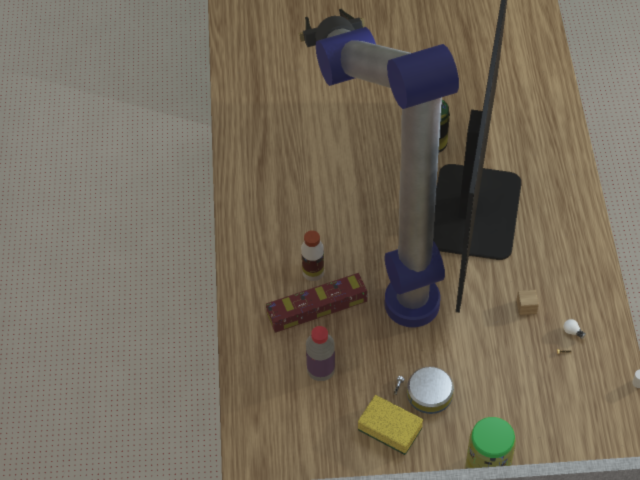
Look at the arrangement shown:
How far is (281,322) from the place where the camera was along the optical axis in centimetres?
264.0

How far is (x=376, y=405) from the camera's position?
8.294ft

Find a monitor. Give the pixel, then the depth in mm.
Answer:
[492,190], 2838 mm

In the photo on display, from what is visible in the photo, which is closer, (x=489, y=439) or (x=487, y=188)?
(x=489, y=439)

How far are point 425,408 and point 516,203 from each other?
0.517 metres

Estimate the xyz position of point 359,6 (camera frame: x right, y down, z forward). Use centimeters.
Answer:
(9.0, -53.0, 316.2)

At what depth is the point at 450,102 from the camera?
2.990m

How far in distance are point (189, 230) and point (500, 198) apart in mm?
1355

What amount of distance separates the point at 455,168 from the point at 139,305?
1264 mm

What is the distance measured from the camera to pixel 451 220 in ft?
9.172

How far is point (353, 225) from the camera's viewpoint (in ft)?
9.204

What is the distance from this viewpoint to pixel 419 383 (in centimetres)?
255.2

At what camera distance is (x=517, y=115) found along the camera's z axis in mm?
2965

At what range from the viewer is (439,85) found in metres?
2.150

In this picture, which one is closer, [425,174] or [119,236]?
[425,174]

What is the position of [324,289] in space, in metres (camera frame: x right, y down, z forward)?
(0.009, 0.095, 2.670)

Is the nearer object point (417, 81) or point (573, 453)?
point (417, 81)

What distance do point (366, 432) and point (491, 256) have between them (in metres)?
0.462

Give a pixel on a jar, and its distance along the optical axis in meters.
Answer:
[490,444], 2.370 meters
